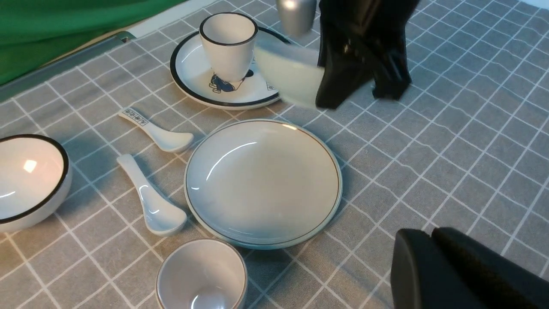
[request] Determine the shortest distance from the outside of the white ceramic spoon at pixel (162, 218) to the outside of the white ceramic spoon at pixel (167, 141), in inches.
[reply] ~1.3 in.
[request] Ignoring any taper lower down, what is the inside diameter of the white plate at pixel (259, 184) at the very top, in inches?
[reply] ~6.6 in.
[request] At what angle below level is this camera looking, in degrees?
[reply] ~52°.
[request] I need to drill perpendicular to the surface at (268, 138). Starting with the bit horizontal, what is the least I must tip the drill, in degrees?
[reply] ~69°.
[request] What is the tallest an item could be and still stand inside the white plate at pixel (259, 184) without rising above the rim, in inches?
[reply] ~0.6 in.
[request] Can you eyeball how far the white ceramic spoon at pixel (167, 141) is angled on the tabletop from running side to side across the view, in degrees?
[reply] ~30°.
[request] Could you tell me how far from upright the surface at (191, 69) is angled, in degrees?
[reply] ~71°.
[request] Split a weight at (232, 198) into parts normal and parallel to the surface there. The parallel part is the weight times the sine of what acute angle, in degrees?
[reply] ~3°.
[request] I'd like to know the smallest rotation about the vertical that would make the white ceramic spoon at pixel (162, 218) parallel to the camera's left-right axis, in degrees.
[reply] ~46°.
